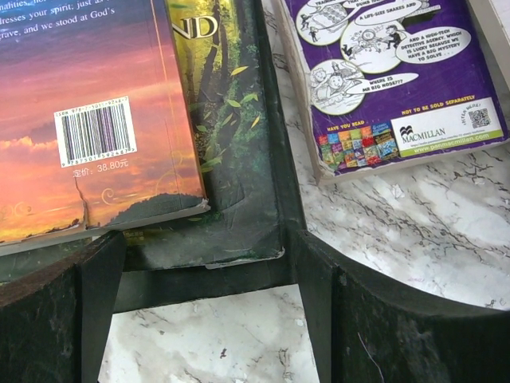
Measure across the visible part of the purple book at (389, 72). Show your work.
True size ≈ 12.6 cm
Edge pixels: (303, 92), (481, 51)
Size in the image = sqrt((481 - 303)^2 + (92 - 51)^2) = 183 px
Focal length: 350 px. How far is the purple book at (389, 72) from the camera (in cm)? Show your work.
Depth = focal length * true size / size in the image = 350 * 12.6 / 183 = 24.1 cm
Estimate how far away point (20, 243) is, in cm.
12.8
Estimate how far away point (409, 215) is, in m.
0.256
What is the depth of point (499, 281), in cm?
24.0
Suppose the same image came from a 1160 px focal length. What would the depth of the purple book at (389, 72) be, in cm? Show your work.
Depth = focal length * true size / size in the image = 1160 * 12.6 / 183 = 79.9 cm
